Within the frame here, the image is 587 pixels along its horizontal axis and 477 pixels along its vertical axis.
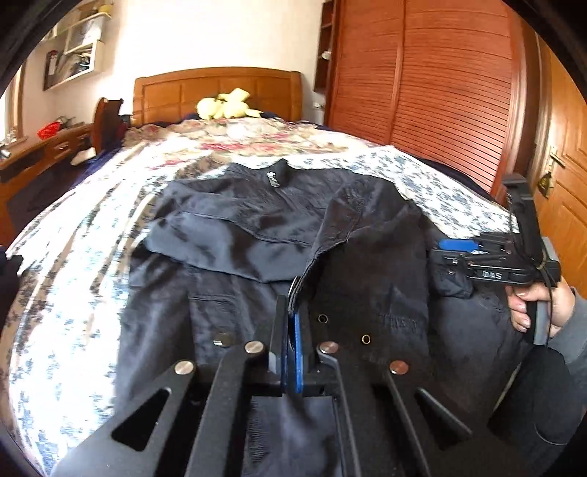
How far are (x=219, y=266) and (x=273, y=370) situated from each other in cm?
19.9

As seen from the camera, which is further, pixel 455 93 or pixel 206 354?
pixel 455 93

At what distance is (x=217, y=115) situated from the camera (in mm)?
1362

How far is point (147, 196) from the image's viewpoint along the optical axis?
0.407 metres

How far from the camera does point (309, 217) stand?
14.85 inches

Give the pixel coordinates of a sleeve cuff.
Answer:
[312, 264]

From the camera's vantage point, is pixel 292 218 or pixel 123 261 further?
pixel 292 218

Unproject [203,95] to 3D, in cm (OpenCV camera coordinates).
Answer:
(-69.9, -117.6, 139.8)

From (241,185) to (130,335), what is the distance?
381 mm

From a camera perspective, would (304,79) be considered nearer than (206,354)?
No

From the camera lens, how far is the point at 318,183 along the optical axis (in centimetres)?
52.4

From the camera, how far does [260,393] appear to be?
0.068 metres

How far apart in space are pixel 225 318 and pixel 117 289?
0.163m

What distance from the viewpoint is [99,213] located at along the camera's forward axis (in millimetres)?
361

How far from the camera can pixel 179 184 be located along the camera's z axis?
16.14 inches

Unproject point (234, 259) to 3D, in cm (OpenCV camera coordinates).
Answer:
(-6.9, 1.9, 26.6)

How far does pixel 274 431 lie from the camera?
0.107 m

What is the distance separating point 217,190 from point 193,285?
0.264 metres
